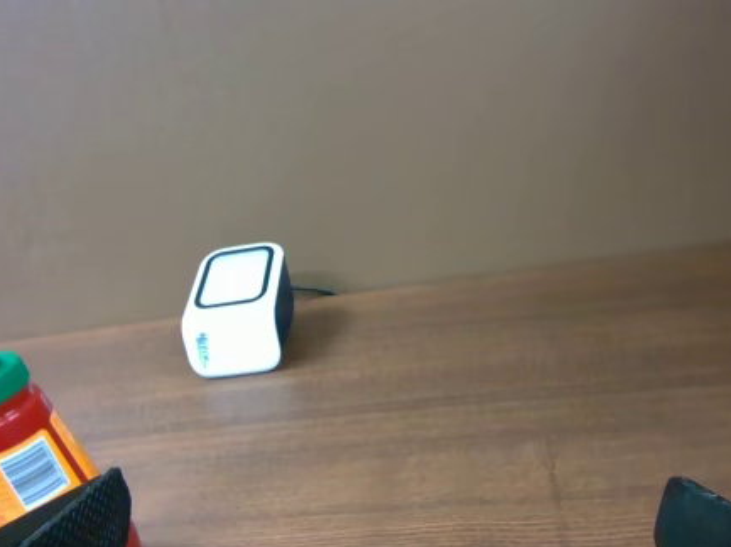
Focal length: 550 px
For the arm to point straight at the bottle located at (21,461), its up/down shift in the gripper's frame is 103 millimetres down.
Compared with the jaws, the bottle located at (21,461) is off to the left.
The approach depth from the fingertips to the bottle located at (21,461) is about 127 millimetres.
